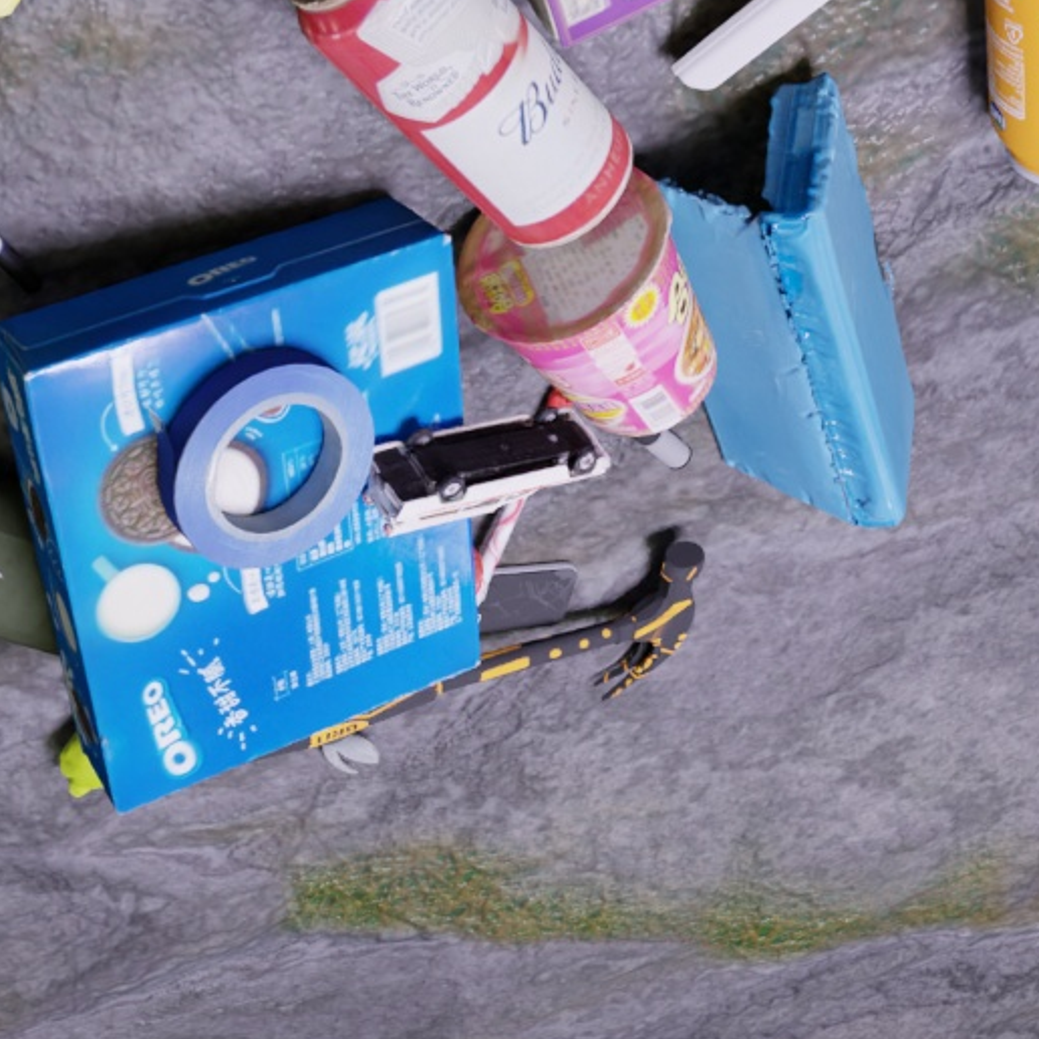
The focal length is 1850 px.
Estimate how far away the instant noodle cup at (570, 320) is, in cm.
83.3
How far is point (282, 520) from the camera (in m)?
0.760
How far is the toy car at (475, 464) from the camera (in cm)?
81.6
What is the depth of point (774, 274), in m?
0.839
